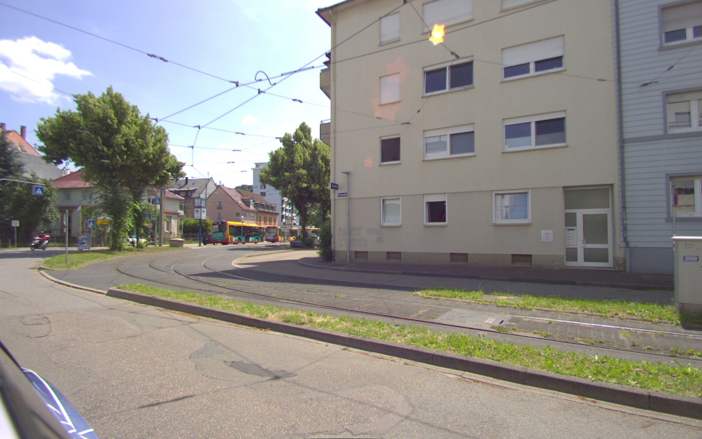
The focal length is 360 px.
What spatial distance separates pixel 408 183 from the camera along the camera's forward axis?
1755cm

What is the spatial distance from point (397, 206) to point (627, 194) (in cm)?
909

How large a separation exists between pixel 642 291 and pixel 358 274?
32.0 ft

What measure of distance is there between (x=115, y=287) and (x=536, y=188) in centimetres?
1545

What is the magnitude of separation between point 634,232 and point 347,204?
11.9 m

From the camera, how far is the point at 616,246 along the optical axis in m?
13.6

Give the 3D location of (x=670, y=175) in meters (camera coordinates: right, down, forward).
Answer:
(11.45, -1.45, 12.85)

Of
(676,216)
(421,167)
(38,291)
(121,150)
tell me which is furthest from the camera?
(121,150)

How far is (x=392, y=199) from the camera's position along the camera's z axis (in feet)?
59.2

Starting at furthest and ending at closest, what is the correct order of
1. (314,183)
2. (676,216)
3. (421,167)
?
(314,183), (421,167), (676,216)

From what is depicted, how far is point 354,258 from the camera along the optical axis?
18.8 meters

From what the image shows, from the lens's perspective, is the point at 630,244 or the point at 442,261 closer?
the point at 630,244

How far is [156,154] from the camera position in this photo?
28659mm

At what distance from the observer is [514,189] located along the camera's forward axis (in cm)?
1527

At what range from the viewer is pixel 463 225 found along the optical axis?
53.4 feet

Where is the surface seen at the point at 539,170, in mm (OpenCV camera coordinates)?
(7897, -1895, 14861)

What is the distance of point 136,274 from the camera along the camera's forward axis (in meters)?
14.9

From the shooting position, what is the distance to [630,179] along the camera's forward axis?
1340 centimetres

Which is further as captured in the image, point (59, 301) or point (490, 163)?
point (490, 163)

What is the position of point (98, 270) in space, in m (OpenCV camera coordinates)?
(-11.12, 2.30, 16.40)

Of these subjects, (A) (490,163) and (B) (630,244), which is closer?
(B) (630,244)

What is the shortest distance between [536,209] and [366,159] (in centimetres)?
816

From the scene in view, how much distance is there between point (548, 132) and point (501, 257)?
5.36 metres
